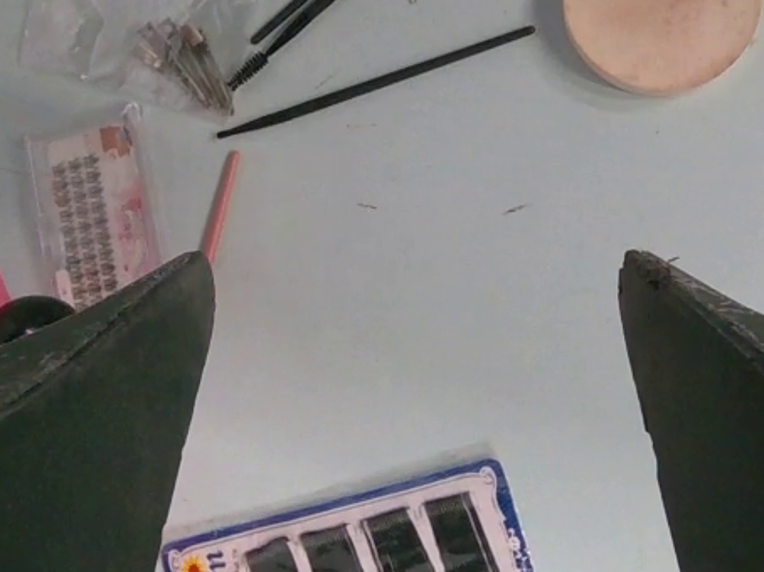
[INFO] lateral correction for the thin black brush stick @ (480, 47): right
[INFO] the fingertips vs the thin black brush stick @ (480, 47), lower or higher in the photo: lower
